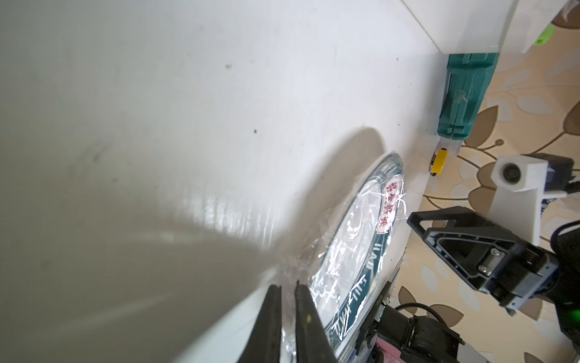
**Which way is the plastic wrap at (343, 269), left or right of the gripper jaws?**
right

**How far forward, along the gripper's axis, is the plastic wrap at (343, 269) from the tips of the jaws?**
about 4.4 centimeters

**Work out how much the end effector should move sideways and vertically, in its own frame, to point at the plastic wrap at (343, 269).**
4.0 centimeters to the right; 3.4 centimeters down

